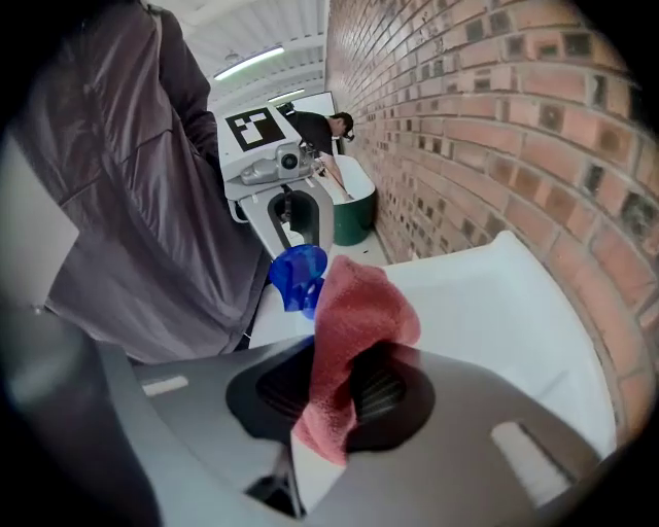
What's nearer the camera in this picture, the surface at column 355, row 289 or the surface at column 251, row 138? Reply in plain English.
The surface at column 355, row 289 is nearer the lens.
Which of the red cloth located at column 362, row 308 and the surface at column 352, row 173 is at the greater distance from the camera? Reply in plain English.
It's the surface at column 352, row 173.
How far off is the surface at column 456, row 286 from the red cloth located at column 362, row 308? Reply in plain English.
About 24 centimetres, straight-line.
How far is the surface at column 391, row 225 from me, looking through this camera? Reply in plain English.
Roughly 106 centimetres.
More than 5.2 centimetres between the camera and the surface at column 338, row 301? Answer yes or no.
Yes
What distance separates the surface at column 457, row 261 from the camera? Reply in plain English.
Maybe 24 centimetres.
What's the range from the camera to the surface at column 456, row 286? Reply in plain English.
Maybe 22 centimetres.
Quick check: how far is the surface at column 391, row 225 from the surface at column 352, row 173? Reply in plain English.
It's about 87 centimetres.
